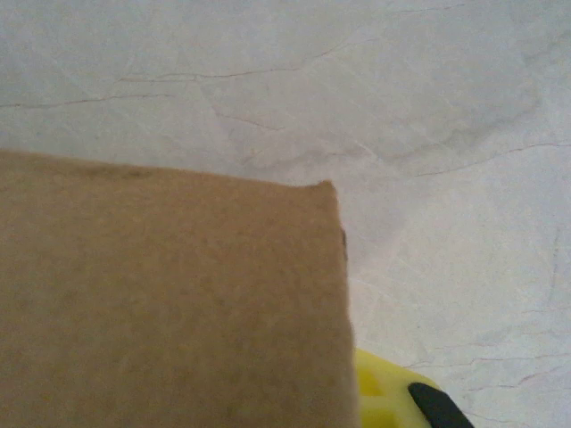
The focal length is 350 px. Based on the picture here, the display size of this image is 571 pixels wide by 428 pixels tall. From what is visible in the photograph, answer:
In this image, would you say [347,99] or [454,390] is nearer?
[347,99]

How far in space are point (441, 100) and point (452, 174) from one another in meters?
0.036

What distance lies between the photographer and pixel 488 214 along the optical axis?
0.180 meters

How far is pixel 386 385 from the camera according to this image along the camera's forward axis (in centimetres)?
6.4

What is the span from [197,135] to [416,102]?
4.04 inches

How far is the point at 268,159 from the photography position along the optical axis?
0.154 metres

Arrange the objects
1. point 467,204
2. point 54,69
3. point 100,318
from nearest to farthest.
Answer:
point 100,318, point 54,69, point 467,204

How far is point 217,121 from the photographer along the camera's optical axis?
14.9cm

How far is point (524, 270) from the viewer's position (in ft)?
0.615

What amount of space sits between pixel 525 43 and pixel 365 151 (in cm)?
10.1

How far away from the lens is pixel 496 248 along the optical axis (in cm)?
18.3

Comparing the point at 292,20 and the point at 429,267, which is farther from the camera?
the point at 429,267

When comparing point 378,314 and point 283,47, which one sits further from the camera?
point 378,314

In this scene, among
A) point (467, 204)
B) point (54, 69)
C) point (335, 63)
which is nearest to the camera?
point (54, 69)

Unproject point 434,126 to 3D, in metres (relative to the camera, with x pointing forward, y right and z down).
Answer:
(0.169, 0.074, -0.043)

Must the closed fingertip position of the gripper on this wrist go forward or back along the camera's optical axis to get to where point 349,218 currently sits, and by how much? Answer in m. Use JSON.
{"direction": "forward", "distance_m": 0.072}

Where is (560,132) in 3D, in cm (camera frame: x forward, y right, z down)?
(18.3, 14.7, -4.4)

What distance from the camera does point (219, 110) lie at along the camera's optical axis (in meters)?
0.148

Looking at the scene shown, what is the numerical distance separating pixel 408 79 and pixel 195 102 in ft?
0.322

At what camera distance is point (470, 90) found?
17.0cm

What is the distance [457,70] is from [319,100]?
0.234 feet

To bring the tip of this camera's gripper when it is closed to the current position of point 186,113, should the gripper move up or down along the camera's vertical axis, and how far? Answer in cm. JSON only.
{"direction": "up", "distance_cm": 7.7}

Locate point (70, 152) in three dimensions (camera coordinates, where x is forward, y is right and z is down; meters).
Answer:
(0.139, -0.084, -0.025)

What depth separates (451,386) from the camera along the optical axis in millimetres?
186

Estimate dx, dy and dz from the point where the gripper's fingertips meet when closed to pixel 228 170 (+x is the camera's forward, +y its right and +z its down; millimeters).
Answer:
(59, -24, -54)

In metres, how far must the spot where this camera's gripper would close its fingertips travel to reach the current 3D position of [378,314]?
0.094
